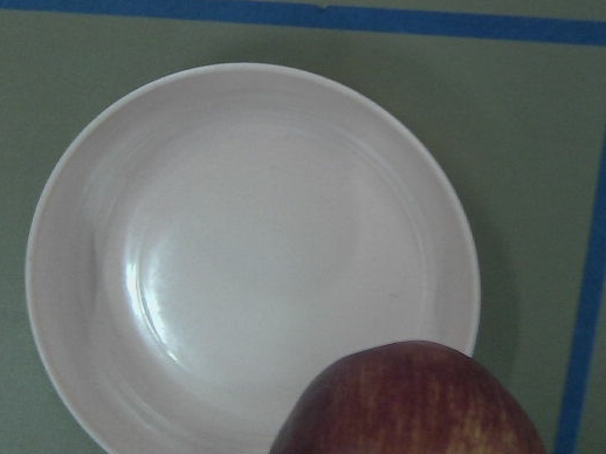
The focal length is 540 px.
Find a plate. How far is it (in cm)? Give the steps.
Position in the image: (246, 227)
Endpoints: (40, 353), (431, 156)
Size in the image = sqrt((431 - 40)^2 + (353 - 156)^2) = 438 px
Actual size ≈ 20.8 cm
Distance from the camera = focal length * actual size / size in the image = 540 * 20.8 / 438 = 25.6 cm
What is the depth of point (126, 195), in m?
0.27
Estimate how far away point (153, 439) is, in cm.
26.8
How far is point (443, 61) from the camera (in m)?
0.25
